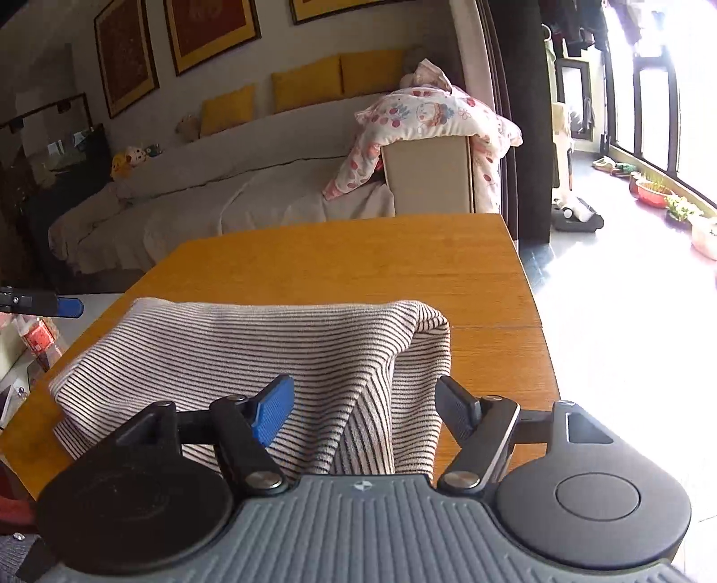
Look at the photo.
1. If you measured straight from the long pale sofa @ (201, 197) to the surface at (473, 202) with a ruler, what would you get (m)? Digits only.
1.186
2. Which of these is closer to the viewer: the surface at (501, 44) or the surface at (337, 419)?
surface at (337, 419)
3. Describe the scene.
A striped cloth lies on a wooden table in front of a dark gripper. Behind it is a long sofa with yellow cushions and framed pictures above. On the right, a bright area with large windows has plants along the floor.
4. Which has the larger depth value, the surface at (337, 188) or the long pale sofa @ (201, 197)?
long pale sofa @ (201, 197)
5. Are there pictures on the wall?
Yes, framed pictures hang on the wall.
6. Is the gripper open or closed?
Open
